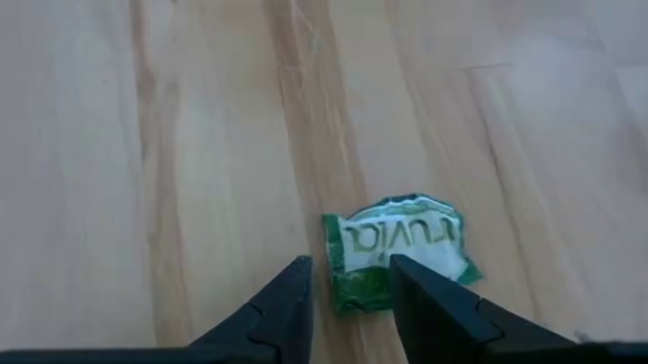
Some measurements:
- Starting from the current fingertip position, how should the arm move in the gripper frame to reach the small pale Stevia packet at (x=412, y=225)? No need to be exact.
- 2 cm to the right, 1 cm up and 1 cm forward to reach the small pale Stevia packet.
